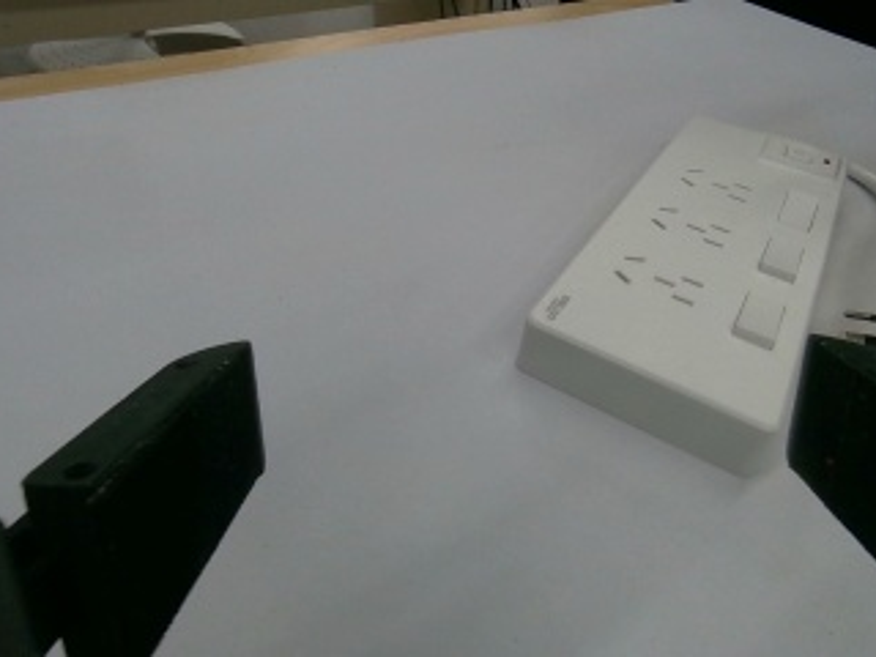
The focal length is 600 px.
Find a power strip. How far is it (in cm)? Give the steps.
Position in the image: (666, 332)
Endpoints: (577, 258), (807, 318)
Size in pixels = sqrt((807 - 577)**2 + (318 - 258)**2) = 238 px
Physical size ~ 8.5 cm
Depth = focal length * physical size / size in pixels = 600 * 8.5 / 238 = 21.4 cm
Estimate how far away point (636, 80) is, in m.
0.431
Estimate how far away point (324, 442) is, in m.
0.189
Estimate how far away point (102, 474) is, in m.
0.058
